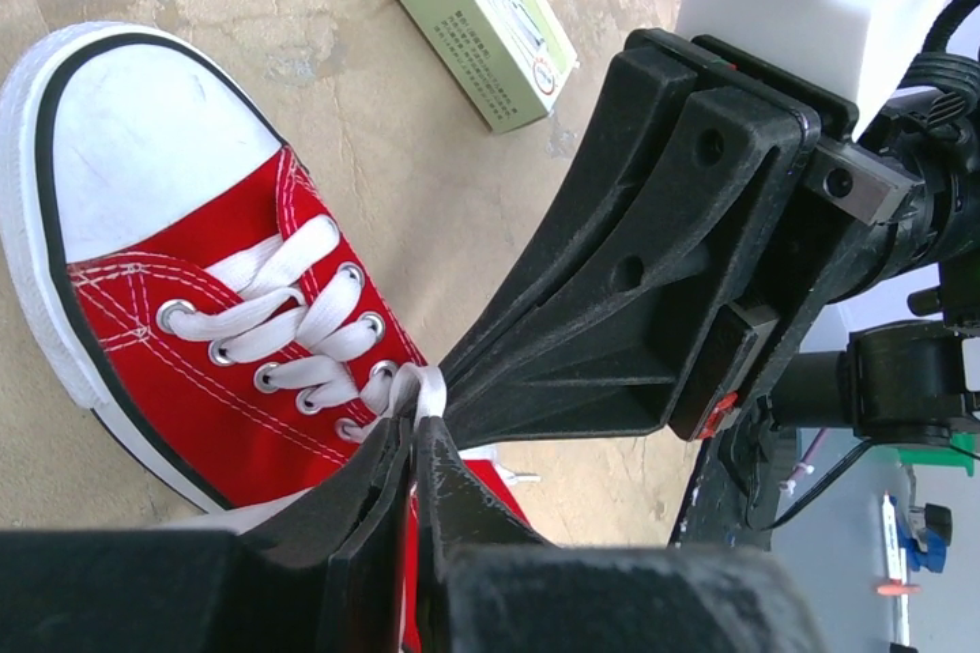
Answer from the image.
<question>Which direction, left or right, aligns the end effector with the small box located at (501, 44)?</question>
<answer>right</answer>
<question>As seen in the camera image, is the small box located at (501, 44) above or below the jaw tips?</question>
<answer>above</answer>
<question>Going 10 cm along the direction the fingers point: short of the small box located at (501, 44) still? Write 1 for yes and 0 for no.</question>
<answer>1</answer>
